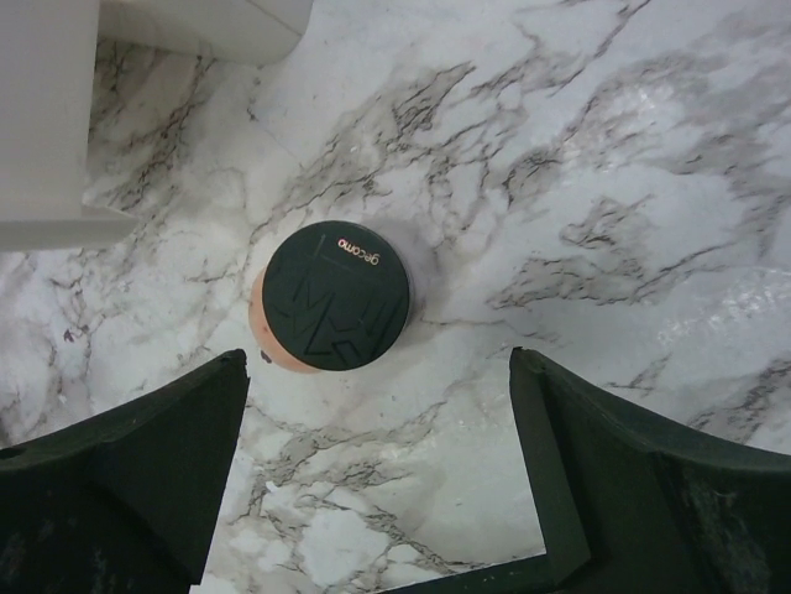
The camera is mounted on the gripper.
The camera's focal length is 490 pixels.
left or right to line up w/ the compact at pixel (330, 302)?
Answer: left
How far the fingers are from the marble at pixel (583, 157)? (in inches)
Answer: about 4.6 inches
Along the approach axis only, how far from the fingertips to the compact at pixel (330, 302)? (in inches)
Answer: about 1.8 inches
